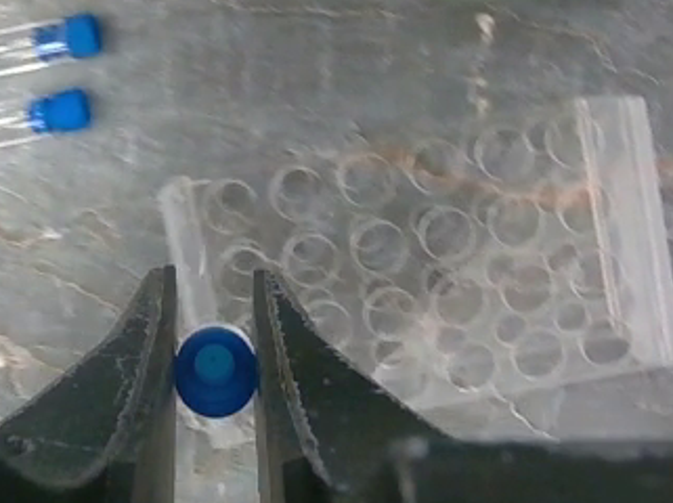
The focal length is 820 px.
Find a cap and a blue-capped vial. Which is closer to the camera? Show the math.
Cap: pixel (216, 376), depth ≈ 12.7 cm
Blue-capped vial: pixel (30, 47), depth ≈ 25.4 cm
Depths: 12.7 < 25.4
Answer: cap
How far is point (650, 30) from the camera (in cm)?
24.9
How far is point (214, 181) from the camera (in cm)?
25.7
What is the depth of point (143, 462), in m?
0.074
